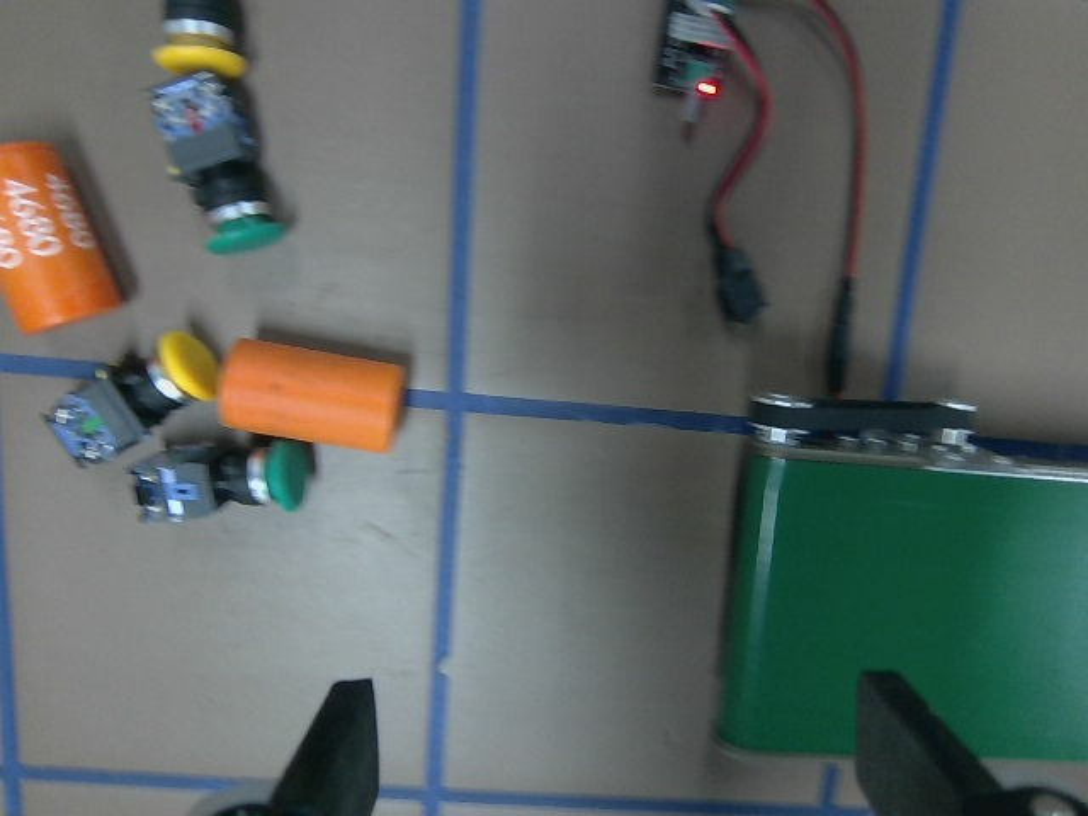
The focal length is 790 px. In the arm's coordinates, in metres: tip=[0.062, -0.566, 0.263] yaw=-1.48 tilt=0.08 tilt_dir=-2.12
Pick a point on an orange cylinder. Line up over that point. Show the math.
Orange cylinder: at (289, 391)
Where the gripper would land: (543, 437)
Error right in the picture ≈ -0.122 m
Error up in the picture ≈ 0.035 m
Picture right, in the arm's axes = (cos(yaw), sin(yaw)) = (cos(-1.48), sin(-1.48)) = (0.091, -0.996)
Picture up, in the arm's axes = (-sin(yaw), cos(yaw)) = (0.996, 0.091)
Move = error right × picture right + error up × picture up = -0.122 × (0.091, -0.996) + 0.035 × (0.996, 0.091) = (0.024, 0.125) m
Goal = tip + move = (0.062, -0.566) + (0.024, 0.125) = (0.086, -0.441) m
Distance to move = √(0.024² + 0.125²) = 0.127 m
Already lined up (within 0.02 m)? 0.127 ≥ 0.02, so no
